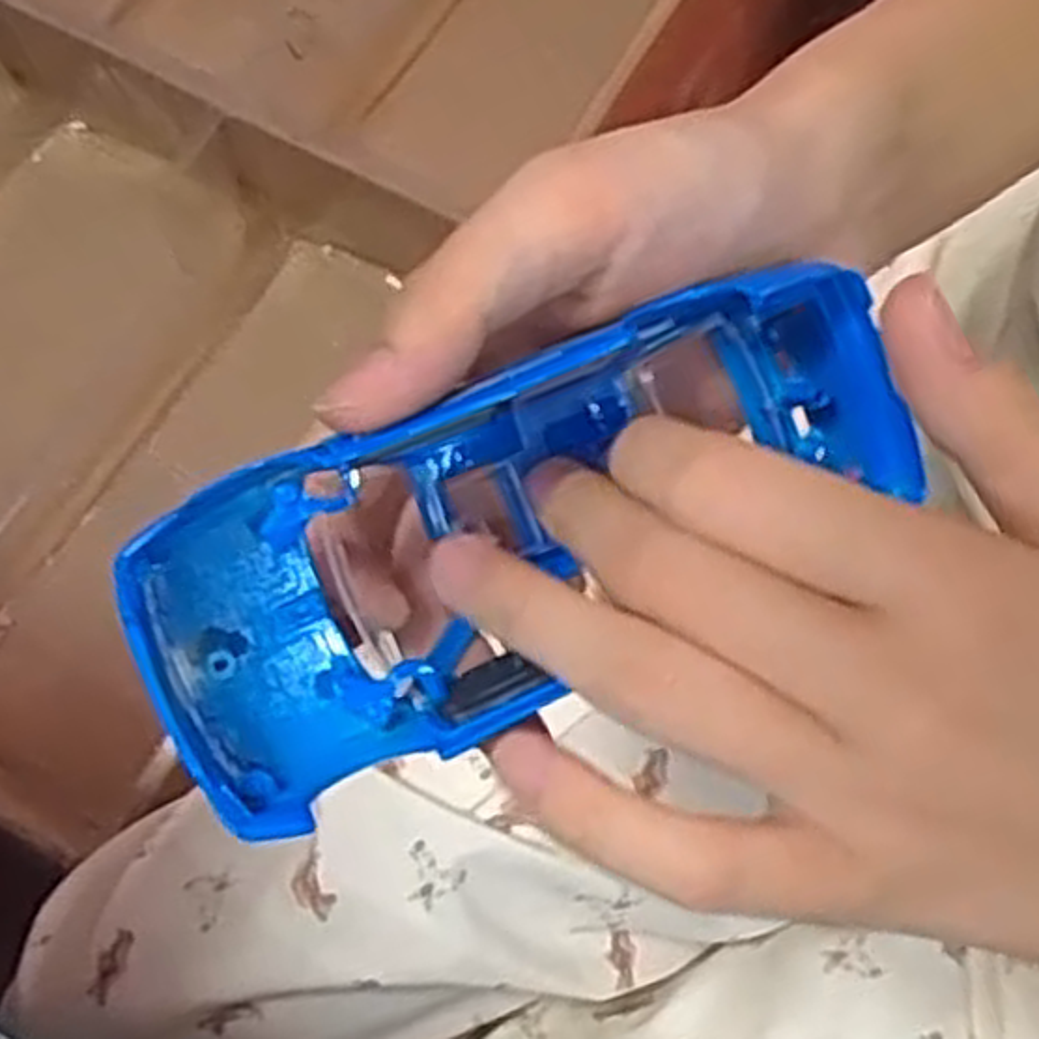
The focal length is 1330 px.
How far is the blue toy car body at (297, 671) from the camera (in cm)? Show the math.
Endpoints: (156, 712), (880, 337)
Actual span ~ 13.4 cm
Apparent span = sqrt((880 - 156)**2 + (712 - 337)**2) = 815 px
Depth = focal length * actual span / apparent span = 1330 * 13.4 / 815 = 21.9 cm
